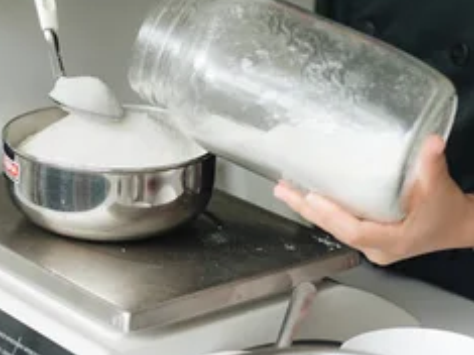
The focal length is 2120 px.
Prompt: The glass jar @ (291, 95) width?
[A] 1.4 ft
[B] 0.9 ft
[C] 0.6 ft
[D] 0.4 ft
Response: D

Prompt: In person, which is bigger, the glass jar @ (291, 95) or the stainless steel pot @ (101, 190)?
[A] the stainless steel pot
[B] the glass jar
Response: B

